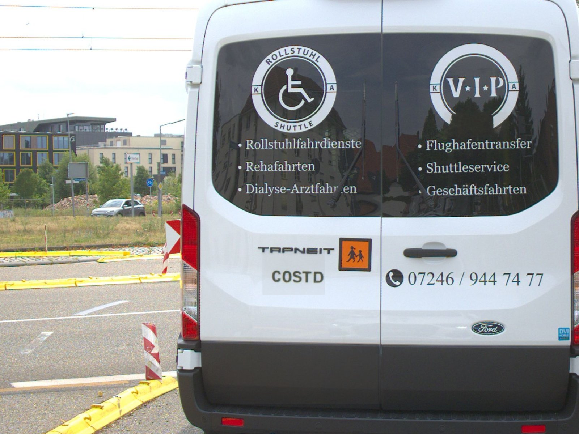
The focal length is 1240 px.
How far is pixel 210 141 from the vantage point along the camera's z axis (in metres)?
5.56

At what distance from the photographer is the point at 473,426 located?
208 inches

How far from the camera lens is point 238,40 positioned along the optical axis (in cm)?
559

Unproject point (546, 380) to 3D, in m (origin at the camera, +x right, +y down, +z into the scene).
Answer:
(1.11, 0.70, 5.33)

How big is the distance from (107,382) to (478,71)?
5206 mm

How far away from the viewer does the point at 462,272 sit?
17.6ft

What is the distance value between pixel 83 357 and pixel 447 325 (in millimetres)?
6455

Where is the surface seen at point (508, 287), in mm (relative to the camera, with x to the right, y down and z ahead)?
(949, 304, 5356)

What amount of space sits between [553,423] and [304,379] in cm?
109

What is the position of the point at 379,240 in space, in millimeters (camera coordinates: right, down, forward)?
(391, 104, 5418)

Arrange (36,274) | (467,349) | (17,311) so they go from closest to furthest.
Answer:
1. (467,349)
2. (17,311)
3. (36,274)

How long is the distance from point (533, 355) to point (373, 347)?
2.27ft

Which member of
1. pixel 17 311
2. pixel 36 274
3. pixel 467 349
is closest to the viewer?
pixel 467 349

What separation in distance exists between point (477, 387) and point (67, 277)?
15.0 m

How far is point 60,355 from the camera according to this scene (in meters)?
11.2

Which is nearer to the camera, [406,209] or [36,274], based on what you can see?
[406,209]

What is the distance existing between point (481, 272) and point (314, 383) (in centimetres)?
88

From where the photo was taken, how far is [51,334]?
12601mm

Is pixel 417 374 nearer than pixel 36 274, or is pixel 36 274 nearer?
pixel 417 374

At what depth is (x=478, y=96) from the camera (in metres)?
5.42

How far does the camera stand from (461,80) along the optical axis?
18.1ft

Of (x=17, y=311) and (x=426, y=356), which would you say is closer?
(x=426, y=356)

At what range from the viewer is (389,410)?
5347mm
